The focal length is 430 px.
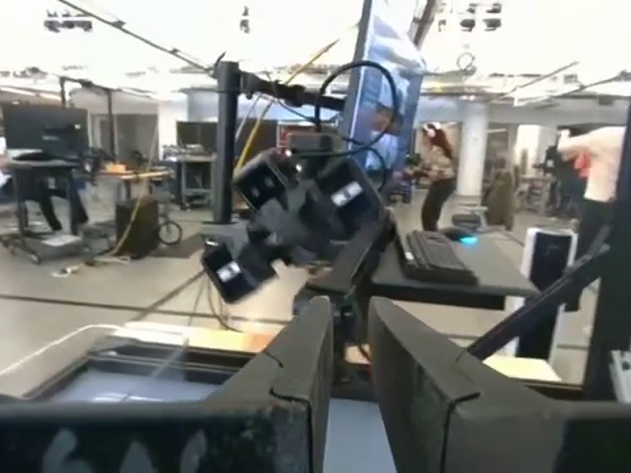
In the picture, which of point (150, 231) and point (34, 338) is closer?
point (34, 338)

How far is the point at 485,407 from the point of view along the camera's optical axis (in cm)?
5.5

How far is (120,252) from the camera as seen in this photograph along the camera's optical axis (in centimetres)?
412.5

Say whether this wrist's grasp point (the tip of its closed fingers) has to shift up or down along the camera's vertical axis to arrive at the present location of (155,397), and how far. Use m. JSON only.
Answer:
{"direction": "down", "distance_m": 0.198}

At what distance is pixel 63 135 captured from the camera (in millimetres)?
3760

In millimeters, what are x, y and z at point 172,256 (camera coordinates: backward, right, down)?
(-4248, -1430, 204)

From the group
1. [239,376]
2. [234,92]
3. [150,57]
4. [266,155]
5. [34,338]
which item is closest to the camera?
[239,376]

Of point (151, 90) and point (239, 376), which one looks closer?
point (239, 376)

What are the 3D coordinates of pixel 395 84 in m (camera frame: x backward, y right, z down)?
(-1.071, 0.199, -0.381)

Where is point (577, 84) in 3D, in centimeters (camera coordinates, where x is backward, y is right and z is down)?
(-463.7, 286.3, -165.9)

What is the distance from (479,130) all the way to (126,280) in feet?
12.891

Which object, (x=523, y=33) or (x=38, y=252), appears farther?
(x=523, y=33)

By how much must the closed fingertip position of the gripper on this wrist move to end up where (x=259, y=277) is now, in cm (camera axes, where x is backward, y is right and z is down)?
(-28.6, -6.1, 1.8)

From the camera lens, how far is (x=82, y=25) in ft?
16.020

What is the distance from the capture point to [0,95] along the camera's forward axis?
504.3 cm

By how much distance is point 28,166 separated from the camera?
143.59 inches

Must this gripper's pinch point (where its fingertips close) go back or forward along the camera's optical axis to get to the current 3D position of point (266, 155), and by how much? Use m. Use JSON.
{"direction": "forward", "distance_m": 0.308}

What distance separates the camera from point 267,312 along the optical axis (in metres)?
3.016

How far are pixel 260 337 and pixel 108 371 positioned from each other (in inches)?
9.53

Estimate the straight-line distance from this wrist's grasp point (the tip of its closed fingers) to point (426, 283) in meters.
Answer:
0.845

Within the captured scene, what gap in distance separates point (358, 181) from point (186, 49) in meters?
5.256

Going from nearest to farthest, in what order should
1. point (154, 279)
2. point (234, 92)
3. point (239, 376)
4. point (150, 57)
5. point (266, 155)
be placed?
point (239, 376), point (266, 155), point (234, 92), point (154, 279), point (150, 57)

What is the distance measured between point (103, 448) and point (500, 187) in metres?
5.069

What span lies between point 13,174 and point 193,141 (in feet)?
6.845

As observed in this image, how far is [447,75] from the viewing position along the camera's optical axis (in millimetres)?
4657

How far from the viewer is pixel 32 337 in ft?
8.299

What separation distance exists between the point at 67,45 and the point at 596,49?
591.2 cm
